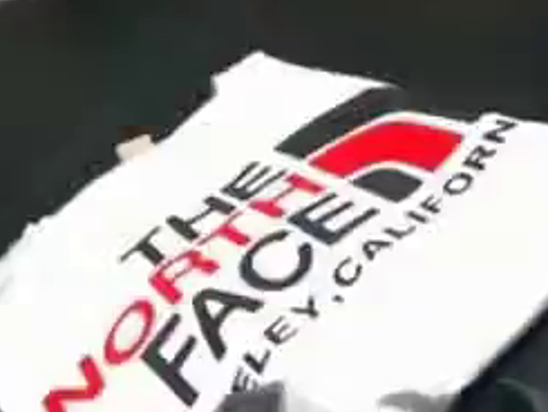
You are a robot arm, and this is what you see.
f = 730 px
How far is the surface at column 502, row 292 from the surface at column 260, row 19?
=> Roughly 42.3 cm.
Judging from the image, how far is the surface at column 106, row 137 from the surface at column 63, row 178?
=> Roughly 4.5 cm.
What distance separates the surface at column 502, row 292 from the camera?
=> Roughly 22.9 cm.
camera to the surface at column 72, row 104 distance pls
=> Roughly 68.9 cm.
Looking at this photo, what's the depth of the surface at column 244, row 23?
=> Roughly 61.7 cm.
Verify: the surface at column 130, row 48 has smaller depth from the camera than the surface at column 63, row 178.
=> No.
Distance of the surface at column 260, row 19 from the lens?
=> Roughly 60.3 cm.
